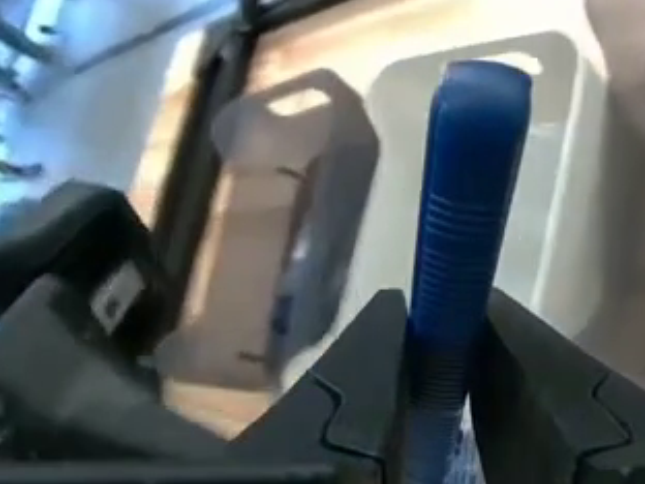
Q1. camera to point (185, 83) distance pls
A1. 745 mm.

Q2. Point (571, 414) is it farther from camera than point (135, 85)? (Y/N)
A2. N.

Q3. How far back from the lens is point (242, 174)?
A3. 532 mm.

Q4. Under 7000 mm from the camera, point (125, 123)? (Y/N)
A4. Y.

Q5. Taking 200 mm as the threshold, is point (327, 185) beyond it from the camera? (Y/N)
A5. Y.

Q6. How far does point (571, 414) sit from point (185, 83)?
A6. 725 mm.

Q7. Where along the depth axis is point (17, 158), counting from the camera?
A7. 4289 mm.

